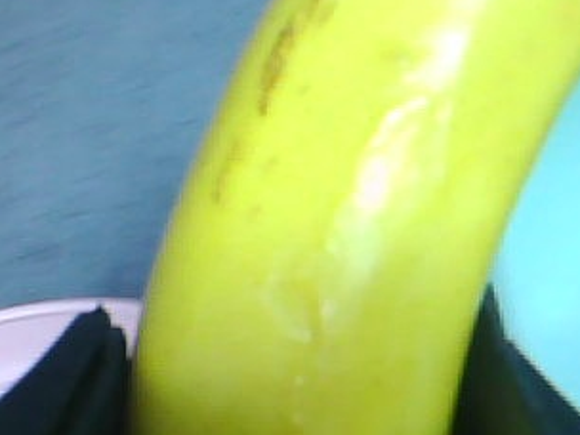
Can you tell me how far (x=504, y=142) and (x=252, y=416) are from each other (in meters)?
0.039

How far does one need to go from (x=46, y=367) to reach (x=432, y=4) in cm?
5.7

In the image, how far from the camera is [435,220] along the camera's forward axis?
9.6 cm

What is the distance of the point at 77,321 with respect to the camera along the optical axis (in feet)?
0.382

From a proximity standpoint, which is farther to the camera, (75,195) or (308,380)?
(75,195)

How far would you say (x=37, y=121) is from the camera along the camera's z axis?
320mm

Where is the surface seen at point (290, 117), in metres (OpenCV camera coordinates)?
(0.000, -0.010, 0.097)

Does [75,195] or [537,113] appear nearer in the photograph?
[537,113]

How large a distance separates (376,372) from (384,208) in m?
0.017

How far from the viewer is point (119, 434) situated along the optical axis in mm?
110

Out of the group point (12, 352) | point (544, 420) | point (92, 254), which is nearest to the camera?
point (544, 420)

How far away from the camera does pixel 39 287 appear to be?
292 mm

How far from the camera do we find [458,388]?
4.30 inches

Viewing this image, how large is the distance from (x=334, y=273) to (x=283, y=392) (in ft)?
0.043

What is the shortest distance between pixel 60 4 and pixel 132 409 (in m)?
0.266

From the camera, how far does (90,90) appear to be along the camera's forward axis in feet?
1.082

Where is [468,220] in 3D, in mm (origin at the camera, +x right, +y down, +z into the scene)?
(19, 0, 99)

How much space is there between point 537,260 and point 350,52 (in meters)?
0.229

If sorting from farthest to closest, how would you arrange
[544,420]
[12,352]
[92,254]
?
1. [92,254]
2. [12,352]
3. [544,420]

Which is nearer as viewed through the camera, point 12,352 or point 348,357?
point 348,357

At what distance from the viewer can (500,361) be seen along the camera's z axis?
0.344 ft

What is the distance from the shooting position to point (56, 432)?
92 mm

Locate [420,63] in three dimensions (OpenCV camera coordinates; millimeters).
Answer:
(13, -16, 95)
